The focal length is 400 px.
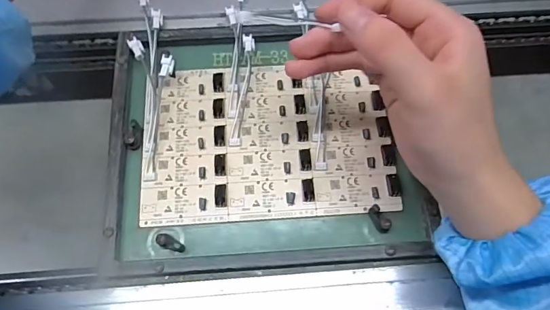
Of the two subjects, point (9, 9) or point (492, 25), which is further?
point (492, 25)

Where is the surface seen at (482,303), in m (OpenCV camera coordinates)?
(0.128, 0.091, 0.248)

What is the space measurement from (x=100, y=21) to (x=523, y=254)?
37.9 cm

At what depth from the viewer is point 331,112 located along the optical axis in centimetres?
32.9

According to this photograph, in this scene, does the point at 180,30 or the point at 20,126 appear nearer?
the point at 180,30

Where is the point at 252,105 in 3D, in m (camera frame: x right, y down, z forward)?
(-0.018, -0.041, 0.331)

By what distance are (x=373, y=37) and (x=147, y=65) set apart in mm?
208

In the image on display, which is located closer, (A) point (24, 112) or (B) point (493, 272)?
(B) point (493, 272)

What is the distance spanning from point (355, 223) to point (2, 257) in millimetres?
411

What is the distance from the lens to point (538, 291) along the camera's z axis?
0.218 metres

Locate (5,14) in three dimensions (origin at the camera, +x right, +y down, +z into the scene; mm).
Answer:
(-143, -75, 214)

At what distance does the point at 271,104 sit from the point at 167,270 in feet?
0.496

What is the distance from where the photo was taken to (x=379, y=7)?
0.725 feet

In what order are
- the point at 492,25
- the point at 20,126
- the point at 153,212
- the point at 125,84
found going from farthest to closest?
1. the point at 20,126
2. the point at 492,25
3. the point at 125,84
4. the point at 153,212

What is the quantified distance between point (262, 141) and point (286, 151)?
0.021 meters

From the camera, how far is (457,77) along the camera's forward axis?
0.644 feet

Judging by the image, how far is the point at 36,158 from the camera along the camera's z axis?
1.603 feet

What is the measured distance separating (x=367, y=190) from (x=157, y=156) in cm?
16.5

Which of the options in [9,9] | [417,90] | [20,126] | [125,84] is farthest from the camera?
[20,126]

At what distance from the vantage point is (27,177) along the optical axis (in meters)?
0.482

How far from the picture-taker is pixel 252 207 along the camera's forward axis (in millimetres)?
302

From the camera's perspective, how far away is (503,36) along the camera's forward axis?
0.387 metres

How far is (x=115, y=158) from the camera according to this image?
0.996 feet
